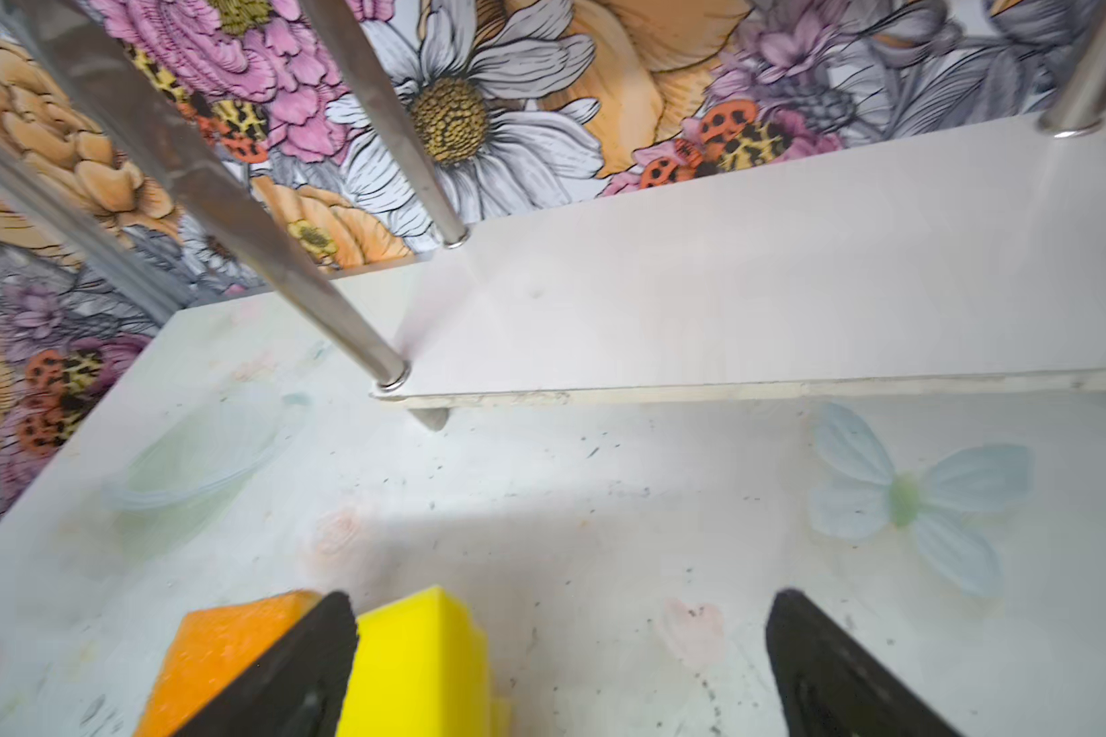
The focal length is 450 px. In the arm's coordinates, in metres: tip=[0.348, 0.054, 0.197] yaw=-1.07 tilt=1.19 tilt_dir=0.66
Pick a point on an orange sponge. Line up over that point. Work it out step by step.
Orange sponge: pixel (222, 640)
Going straight down, the gripper lands at: (699, 701)
Offset right in the picture ~ -0.210 m
Offset up in the picture ~ 0.017 m
Picture right, in the arm's axes = (cos(yaw), sin(yaw)) = (cos(-1.07), sin(-1.07)) = (0.480, -0.877)
Picture up, in the arm's axes = (-sin(yaw), cos(yaw)) = (0.877, 0.480)
Move = offset right * picture right + offset up * picture up = -0.210 * (0.480, -0.877) + 0.017 * (0.877, 0.480) = (-0.086, 0.192) m
Goal = tip + move = (0.348, 0.054) + (-0.086, 0.192) = (0.262, 0.246) m
Length of the move = sqrt((-0.086)**2 + 0.192**2) = 0.210 m
Already lined up (within 0.02 m)? 0.210 >= 0.02, so no
